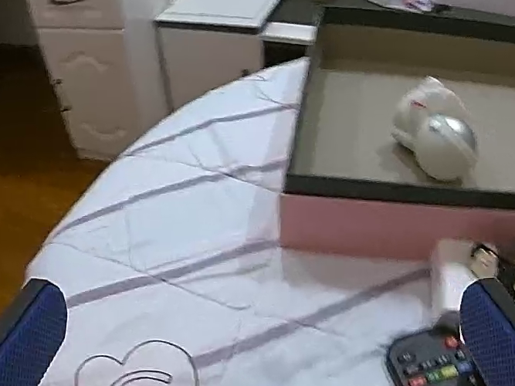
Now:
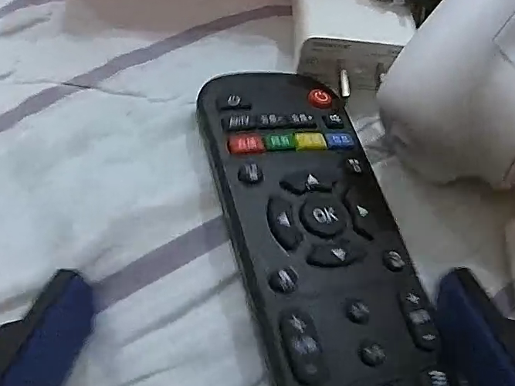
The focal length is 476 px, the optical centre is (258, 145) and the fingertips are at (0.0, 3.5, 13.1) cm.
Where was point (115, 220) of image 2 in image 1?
out of view
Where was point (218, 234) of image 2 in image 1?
out of view
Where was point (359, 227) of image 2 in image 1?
out of view
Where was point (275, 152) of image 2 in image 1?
[432, 383]
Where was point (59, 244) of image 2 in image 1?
out of view
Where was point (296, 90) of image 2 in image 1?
[438, 340]
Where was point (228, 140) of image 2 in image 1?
[407, 380]
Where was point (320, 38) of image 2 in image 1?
[452, 309]
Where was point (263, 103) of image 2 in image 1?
[422, 354]
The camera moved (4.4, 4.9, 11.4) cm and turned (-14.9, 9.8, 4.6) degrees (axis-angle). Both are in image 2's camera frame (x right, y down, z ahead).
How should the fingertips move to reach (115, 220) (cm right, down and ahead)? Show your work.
In image 1: out of view, so can't triangulate
Depth by eye ≈ 12.1 cm
Right of the camera ≈ -3.8 cm
Down from the camera ≈ 2.0 cm
Offset = (right, down, depth) - fingertips = (-3.8, 2.0, 12.1) - (0.0, 3.5, 13.1) = (-3.8, -1.5, -1.0) cm
Between the fingers? maybe
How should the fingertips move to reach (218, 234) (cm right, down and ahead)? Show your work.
In image 1: out of view, so can't triangulate
Depth by eye ≈ 12.0 cm
Right of the camera = (x - centre x) * depth / focal length = (218 - 258) * 12.0 / 476 = -1.0 cm
Down from the camera = (y - centre y) * depth / focal length = (234 - 145) * 12.0 / 476 = 2.2 cm
Offset = (right, down, depth) - fingertips = (-1.0, 2.2, 12.0) - (0.0, 3.5, 13.1) = (-1.0, -1.3, -1.1) cm
Between the fingers? maybe
